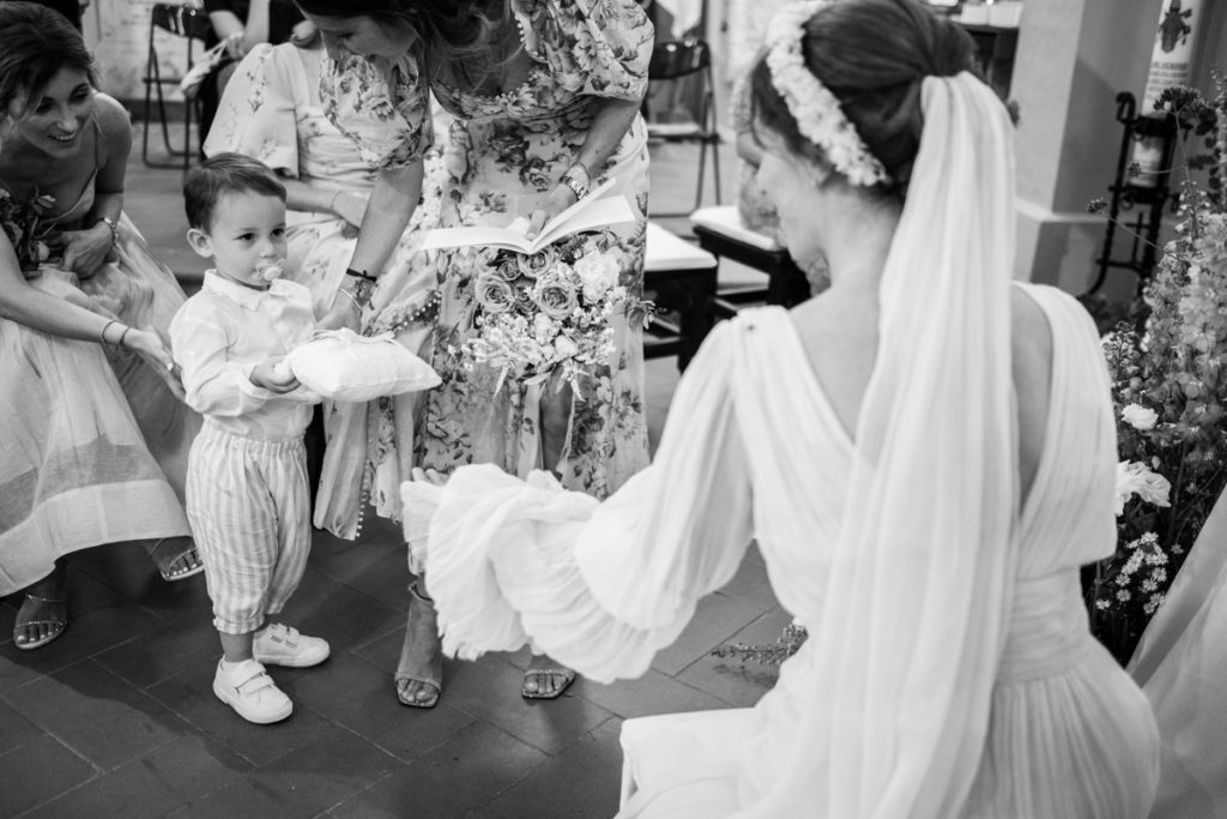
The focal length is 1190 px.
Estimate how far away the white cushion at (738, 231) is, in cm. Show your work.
Endpoints: (689, 218), (781, 247)
True size ~ 39.8 cm
Size in pixels = sqrt((781 - 689)**2 + (247 - 218)**2) = 96 px
Depth = focal length * true size / size in pixels = 1190 * 39.8 / 96 = 493.4 cm
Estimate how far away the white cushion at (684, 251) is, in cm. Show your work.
Endpoints: (643, 260), (716, 260)
True size ~ 27.3 cm
Size in pixels = 716 - 643 = 73 px
Depth = focal length * true size / size in pixels = 1190 * 27.3 / 73 = 445.0 cm
